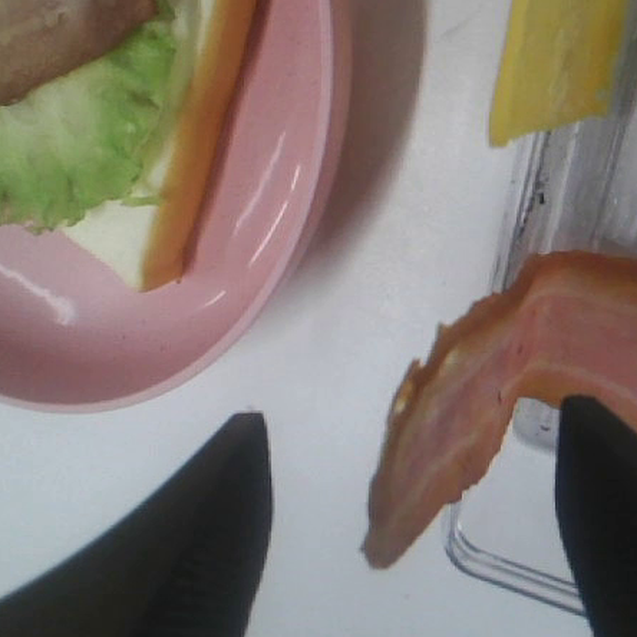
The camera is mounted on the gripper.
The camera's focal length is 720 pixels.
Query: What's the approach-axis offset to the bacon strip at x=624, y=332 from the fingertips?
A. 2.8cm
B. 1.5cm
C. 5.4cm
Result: C. 5.4cm
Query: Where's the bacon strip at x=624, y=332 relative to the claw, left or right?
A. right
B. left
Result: A. right
